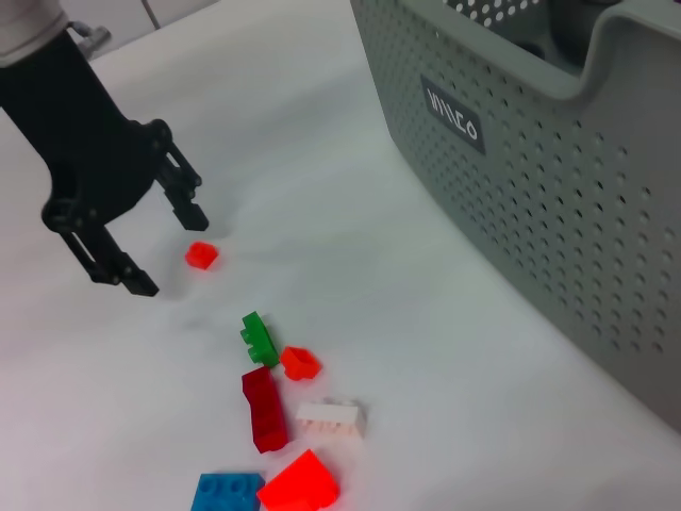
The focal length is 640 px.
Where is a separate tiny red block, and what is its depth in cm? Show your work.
Pixel: (201, 256)
Edges: (187, 251), (215, 260)
Size in the image = sqrt((215 - 187)**2 + (260 - 251)**2) = 29 px
Physical size ~ 1.9 cm
Depth = focal length * physical size / size in the image = 640 * 1.9 / 29 = 41.9 cm
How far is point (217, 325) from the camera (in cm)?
39.2
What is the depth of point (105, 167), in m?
0.327
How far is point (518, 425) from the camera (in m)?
0.292
